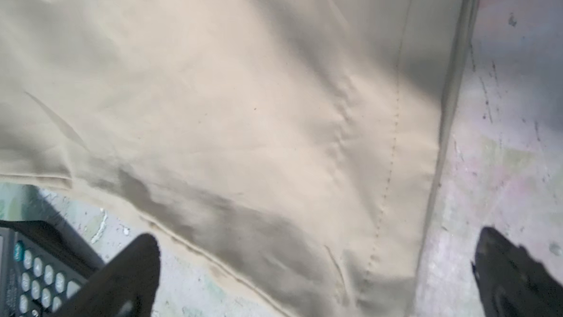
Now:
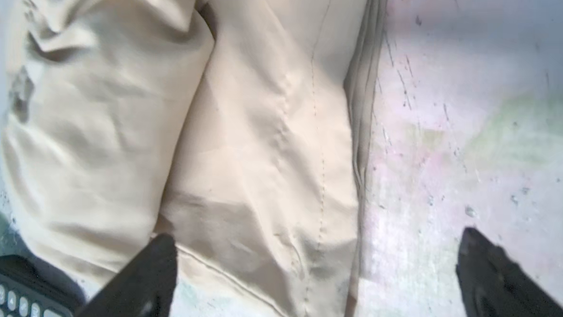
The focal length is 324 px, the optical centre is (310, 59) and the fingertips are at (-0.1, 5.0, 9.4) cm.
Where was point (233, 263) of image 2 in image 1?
[266, 279]
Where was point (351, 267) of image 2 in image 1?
[406, 308]
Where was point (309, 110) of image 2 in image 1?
[387, 118]
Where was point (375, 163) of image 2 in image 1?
[442, 179]
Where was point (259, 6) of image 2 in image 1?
out of view
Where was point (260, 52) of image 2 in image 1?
[318, 47]
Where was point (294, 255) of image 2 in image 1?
[338, 277]
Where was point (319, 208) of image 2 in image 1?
[374, 233]
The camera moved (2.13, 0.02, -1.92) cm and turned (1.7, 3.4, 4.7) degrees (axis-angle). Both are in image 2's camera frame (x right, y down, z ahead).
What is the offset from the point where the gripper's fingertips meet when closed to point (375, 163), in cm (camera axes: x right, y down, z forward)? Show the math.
In image 1: (442, 179)
Lens distortion: small
Corrected for the turn = (442, 179) rotated by (-1.7, -3.4, -4.7) degrees = (431, 177)
Disparity in x = 431 - 375 = 56 px
Pixels from centre = 431 - 310 = 121 px
Depth = (focal length * move right - pixels from centre * move ahead) / disparity = (324 * 2.13 - 121 * (-1.92)) / 56 = (690.12 - (-232.32)) / 56 = 922.44 / 56 = 16.5 cm
Right of the camera: about 3.3 cm
Down from the camera: about 4.9 cm
Offset = (right, down, depth) - fingertips = (3.3, 4.9, 16.5) - (-0.1, 5.0, 9.4) = (3.4, -0.1, 7.1) cm
If I closed now, would that point be between the fingertips? no
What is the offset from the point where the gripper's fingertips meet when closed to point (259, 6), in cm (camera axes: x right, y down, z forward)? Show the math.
In image 1: out of view, so can't triangulate
Estimated depth: about 18.0 cm
Right of the camera: about -2.8 cm
Down from the camera: about -2.7 cm
Offset = (right, down, depth) - fingertips = (-2.8, -2.7, 18.0) - (-0.1, 5.0, 9.4) = (-2.7, -7.7, 8.6) cm
If I closed now, would that point be between the fingertips? no
